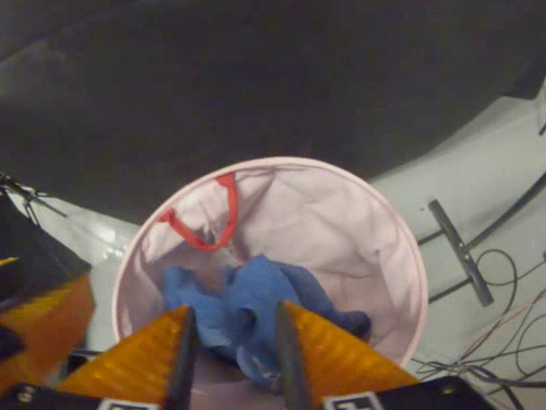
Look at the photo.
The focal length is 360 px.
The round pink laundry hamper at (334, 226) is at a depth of 498 mm.
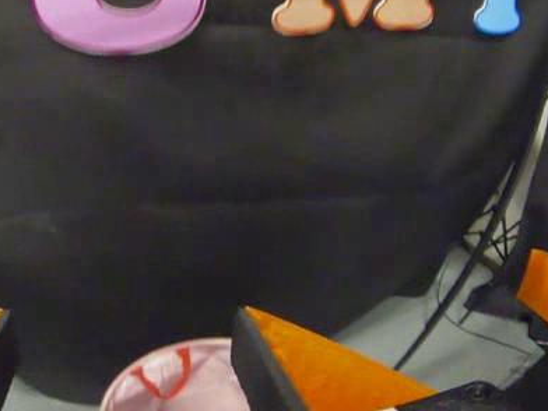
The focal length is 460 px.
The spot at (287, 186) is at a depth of 802 mm.
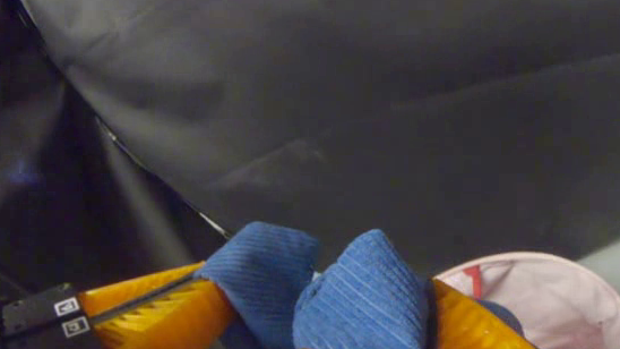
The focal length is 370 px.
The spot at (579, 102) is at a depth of 395 mm.
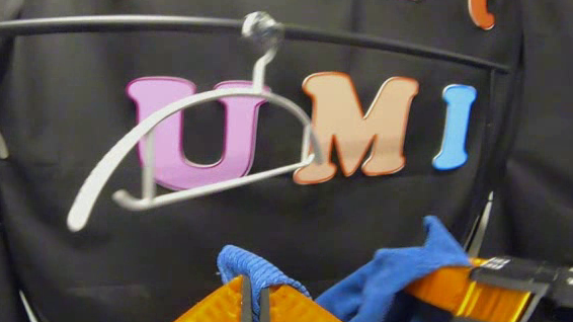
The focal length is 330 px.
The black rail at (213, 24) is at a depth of 276 mm.
